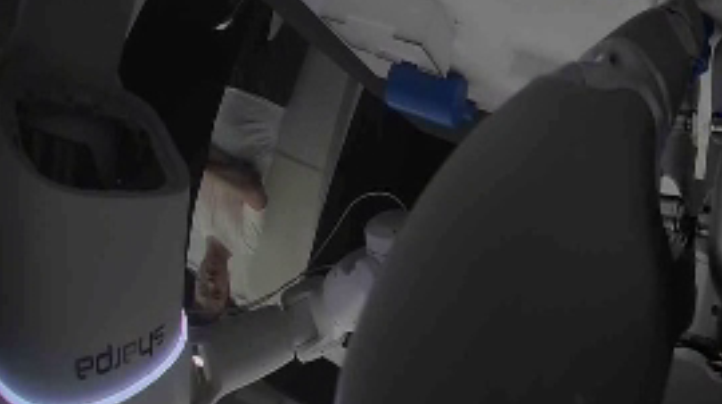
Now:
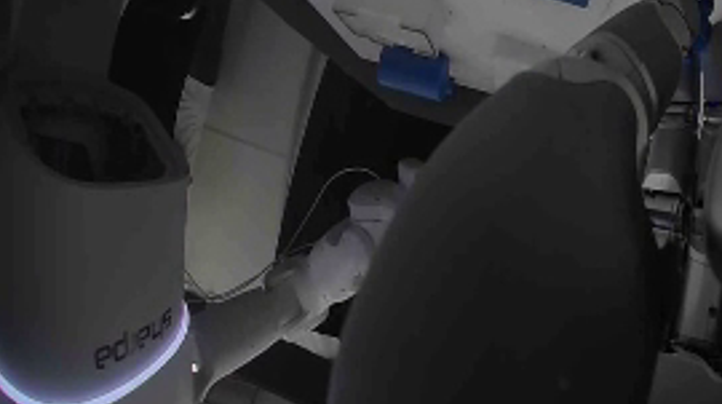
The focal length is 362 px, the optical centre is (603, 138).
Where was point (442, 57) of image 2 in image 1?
[455, 77]
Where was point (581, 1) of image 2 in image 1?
out of view
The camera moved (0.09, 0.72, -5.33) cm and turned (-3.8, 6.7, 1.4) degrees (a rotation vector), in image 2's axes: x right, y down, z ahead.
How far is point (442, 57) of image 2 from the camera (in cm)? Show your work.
Same point in image 1: (455, 77)
Lens distortion: too large to triangulate
Estimated depth ≈ 28.4 cm
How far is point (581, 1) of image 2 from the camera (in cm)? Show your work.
Same point in image 1: out of view, so can't triangulate
Estimated depth ≈ 12.9 cm
